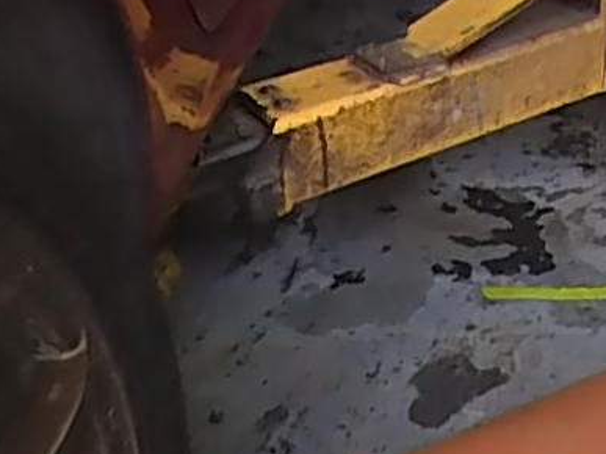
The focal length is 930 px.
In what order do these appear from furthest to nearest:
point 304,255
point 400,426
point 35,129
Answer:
point 304,255 → point 400,426 → point 35,129

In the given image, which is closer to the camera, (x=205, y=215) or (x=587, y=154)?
(x=205, y=215)

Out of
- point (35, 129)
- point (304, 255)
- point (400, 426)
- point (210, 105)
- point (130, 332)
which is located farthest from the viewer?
point (304, 255)

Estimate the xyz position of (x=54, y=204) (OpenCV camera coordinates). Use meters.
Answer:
(-0.112, -0.011, 0.453)

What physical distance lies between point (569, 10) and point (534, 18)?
0.050 metres

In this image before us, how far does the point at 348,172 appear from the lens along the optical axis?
943 millimetres

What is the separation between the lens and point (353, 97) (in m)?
0.911

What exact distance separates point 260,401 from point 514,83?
1.379 feet

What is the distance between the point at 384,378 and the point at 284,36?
869 millimetres

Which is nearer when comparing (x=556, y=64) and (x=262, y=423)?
(x=262, y=423)

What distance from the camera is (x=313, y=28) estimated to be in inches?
63.20

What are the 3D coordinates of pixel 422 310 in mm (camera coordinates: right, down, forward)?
(125, 88, 976)

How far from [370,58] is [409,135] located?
0.088 meters

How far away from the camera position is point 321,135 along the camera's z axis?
90.9 centimetres

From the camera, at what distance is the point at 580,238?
3.420 ft

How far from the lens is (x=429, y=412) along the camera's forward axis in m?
0.858

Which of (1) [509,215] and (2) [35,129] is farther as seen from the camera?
(1) [509,215]

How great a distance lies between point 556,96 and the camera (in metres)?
1.011

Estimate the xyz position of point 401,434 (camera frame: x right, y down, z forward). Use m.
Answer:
(0.089, 0.187, 0.841)

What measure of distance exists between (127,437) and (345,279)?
53.1cm

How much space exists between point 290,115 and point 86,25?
0.302m

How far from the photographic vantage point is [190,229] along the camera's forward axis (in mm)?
903

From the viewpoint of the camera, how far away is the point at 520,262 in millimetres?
1027
